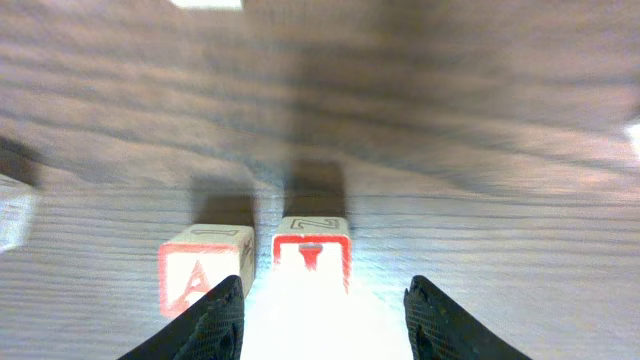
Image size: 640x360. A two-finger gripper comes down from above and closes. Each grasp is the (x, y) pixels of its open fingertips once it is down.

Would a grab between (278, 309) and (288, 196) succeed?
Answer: Yes

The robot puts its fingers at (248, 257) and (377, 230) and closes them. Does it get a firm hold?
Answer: No

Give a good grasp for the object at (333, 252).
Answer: [[300, 163], [326, 341]]

